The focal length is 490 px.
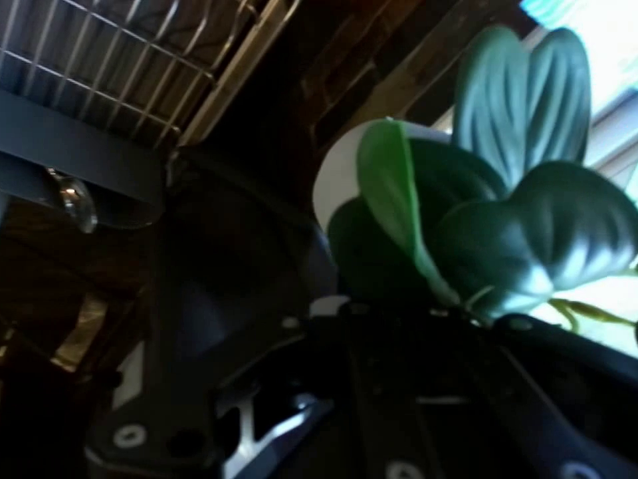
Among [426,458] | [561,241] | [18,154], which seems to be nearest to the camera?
[426,458]

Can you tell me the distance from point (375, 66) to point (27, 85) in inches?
15.00

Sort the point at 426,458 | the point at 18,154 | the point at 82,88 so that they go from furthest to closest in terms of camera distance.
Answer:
1. the point at 82,88
2. the point at 18,154
3. the point at 426,458

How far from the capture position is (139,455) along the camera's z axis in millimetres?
78

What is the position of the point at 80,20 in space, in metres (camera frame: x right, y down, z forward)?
(-0.241, -0.221, 0.477)

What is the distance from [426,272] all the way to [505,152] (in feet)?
0.150

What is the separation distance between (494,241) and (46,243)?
0.803 meters

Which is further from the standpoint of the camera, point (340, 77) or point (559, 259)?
point (340, 77)

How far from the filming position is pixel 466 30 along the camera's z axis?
43.8 cm

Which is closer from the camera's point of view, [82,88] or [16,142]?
[16,142]

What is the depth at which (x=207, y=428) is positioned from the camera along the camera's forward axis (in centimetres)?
8.6

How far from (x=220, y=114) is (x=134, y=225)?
6.37 inches

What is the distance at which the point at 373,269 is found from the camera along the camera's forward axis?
146 millimetres

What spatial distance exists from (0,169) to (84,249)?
13.66 inches

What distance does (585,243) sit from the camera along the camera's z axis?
133 mm

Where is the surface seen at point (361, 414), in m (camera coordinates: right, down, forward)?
(0.007, 0.030, 0.083)

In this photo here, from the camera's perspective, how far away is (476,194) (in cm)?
14.6

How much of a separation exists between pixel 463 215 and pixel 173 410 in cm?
9.0

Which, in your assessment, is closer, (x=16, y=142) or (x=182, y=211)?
(x=16, y=142)

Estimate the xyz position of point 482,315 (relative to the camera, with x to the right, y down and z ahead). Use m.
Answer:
(0.045, 0.021, 0.140)

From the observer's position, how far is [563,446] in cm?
7.7

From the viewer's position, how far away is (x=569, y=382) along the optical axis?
111 millimetres

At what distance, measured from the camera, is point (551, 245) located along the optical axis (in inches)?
5.24
